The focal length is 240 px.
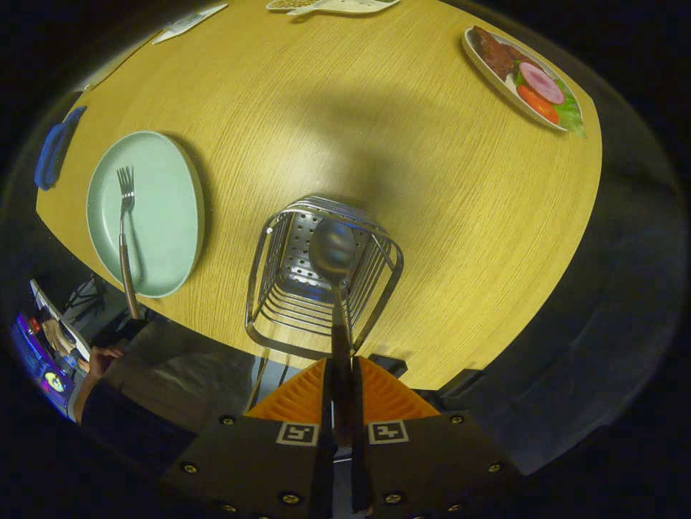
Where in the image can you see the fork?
[124, 231]

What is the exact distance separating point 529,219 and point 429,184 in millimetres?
141

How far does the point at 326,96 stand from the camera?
16.1 centimetres

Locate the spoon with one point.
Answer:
(333,252)

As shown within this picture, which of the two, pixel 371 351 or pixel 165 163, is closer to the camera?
pixel 165 163

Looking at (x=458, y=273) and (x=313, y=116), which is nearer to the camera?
(x=313, y=116)

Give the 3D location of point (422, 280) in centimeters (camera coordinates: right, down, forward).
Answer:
(8.2, 2.5, 23.9)

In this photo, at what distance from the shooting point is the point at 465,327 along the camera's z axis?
0.882ft

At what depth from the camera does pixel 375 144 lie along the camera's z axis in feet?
0.599

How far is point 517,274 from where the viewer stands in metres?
0.239

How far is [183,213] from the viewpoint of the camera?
19.2 cm

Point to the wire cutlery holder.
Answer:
(318, 283)

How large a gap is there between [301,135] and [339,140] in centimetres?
3.4

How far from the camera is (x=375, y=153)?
18.6 cm

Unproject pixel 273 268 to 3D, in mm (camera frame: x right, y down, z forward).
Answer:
(-66, 9, 207)

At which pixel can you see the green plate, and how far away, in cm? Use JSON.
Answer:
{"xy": [167, 216], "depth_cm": 19.2}

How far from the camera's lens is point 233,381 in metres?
0.410

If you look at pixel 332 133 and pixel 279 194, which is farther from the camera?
pixel 279 194

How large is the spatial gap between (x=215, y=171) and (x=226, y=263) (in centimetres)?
10.9

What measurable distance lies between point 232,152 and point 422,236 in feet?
0.664

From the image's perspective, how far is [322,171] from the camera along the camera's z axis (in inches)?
7.59
